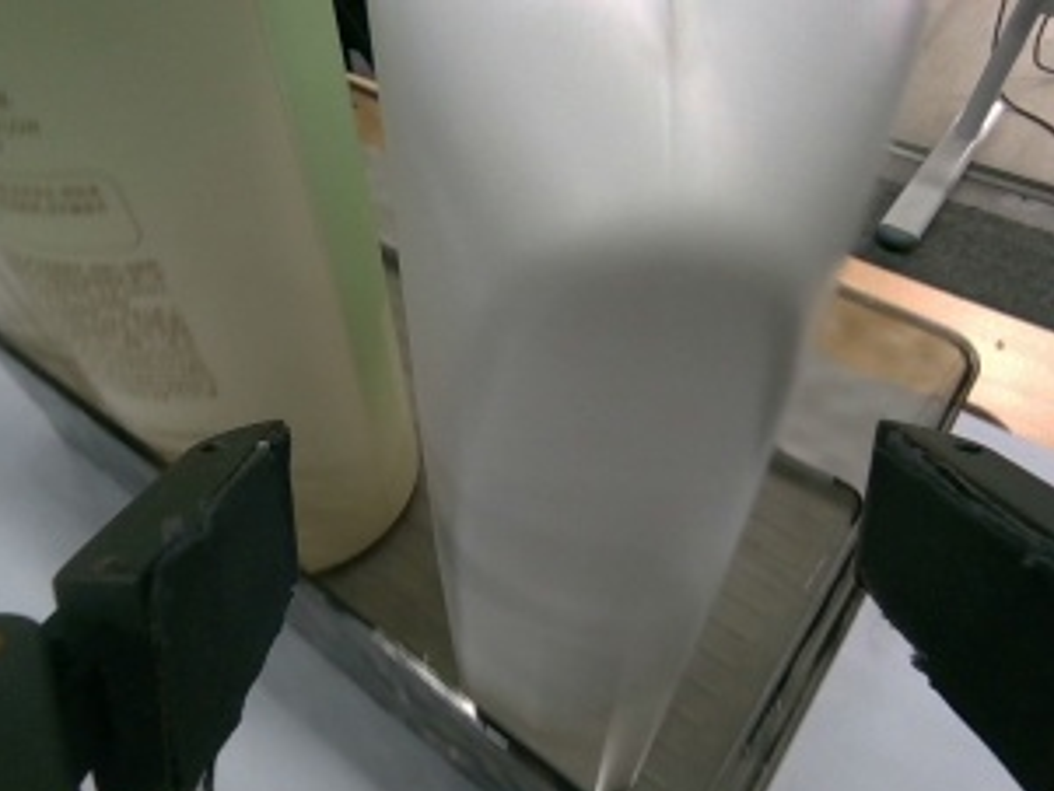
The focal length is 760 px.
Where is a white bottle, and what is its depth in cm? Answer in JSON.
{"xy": [131, 127], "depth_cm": 12.0}
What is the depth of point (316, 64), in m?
0.138
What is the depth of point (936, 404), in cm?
20.5
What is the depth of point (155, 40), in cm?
11.2
